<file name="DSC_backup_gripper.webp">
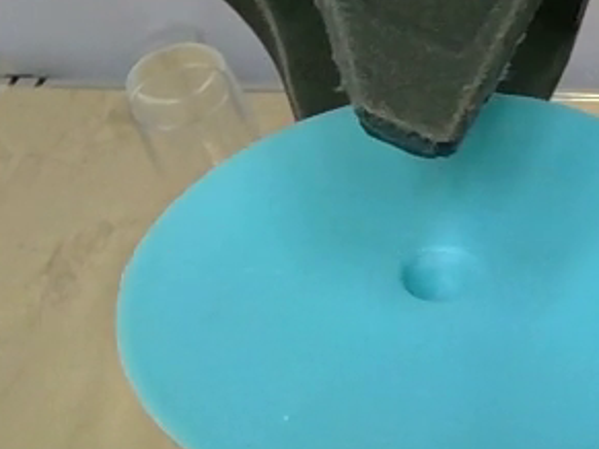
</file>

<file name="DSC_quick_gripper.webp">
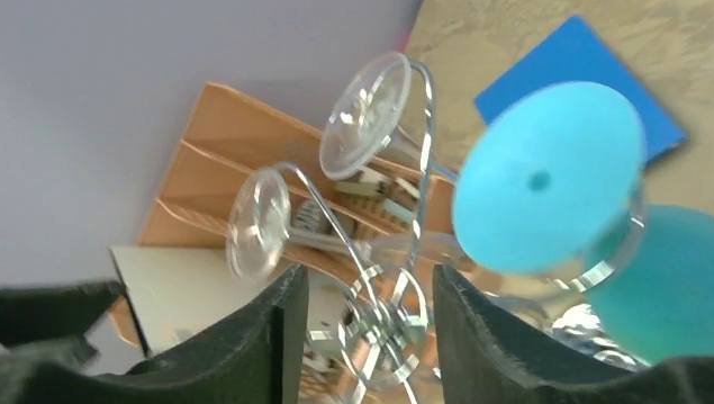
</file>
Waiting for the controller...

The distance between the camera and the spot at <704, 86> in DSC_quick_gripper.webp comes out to 45 cm.
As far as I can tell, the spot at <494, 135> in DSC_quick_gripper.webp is 20 cm from the camera.
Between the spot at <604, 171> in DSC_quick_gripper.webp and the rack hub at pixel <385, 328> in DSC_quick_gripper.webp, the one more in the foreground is the spot at <604, 171> in DSC_quick_gripper.webp.
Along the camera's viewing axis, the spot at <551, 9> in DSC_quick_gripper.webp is 62 cm out.
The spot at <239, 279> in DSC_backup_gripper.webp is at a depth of 11 cm.
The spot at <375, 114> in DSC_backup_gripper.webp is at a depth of 10 cm.
